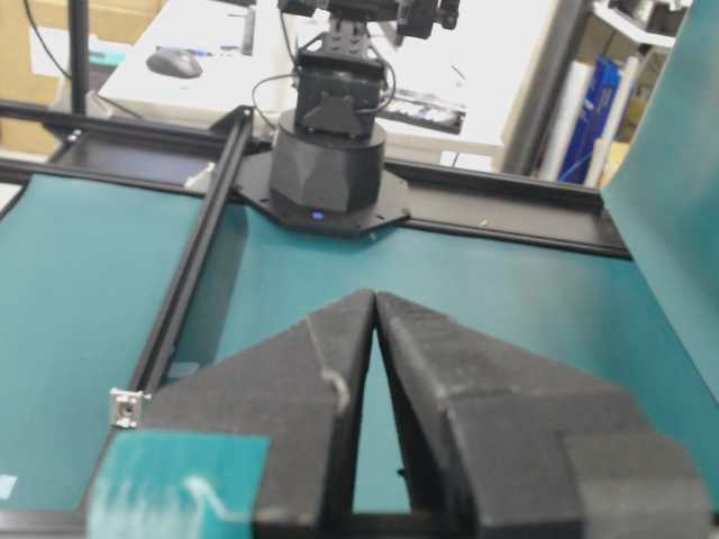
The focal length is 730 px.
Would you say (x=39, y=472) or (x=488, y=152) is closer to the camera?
(x=39, y=472)

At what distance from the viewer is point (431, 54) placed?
72.72 inches

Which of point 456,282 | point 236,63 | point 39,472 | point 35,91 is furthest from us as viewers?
point 35,91

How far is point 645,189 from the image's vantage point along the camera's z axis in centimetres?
90.7

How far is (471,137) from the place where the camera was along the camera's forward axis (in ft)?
4.66

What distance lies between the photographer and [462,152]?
140.5cm

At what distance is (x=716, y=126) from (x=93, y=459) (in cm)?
66.1

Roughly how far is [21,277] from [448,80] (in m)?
1.26

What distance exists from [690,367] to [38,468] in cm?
55.8

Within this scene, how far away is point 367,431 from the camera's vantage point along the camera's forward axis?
535mm

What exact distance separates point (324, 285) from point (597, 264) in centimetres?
32.5

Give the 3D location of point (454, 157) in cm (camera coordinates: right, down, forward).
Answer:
(19.4, -23.8, 142.8)

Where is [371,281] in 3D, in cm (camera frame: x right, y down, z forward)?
(1.6, 0.2, 71.1)

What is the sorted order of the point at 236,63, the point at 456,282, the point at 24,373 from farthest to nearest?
the point at 236,63 > the point at 456,282 > the point at 24,373

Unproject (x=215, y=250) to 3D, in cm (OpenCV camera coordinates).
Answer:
(-13.7, -2.8, 71.5)

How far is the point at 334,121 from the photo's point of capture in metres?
0.79

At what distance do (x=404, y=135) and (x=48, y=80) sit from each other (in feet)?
4.60

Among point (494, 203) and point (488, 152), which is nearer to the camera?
point (494, 203)

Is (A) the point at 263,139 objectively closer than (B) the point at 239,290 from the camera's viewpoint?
No

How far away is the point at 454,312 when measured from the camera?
68.9 centimetres

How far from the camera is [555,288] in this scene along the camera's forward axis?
0.76 metres

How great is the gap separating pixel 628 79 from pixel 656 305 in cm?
236.5

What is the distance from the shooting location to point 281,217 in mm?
775
